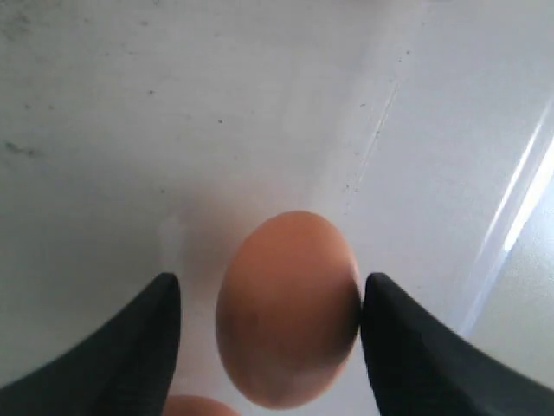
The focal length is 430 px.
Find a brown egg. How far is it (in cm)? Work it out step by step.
Location: (287, 316)
Endpoints: (216, 310), (359, 310)
Size in the image = 359 - 216 = 143 px
Actual size: about 3.8 cm
Depth = focal length * actual size / size in the image = 430 * 3.8 / 143 = 11.4 cm
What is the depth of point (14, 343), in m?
0.127
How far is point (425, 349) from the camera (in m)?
0.079
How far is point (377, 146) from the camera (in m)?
0.155
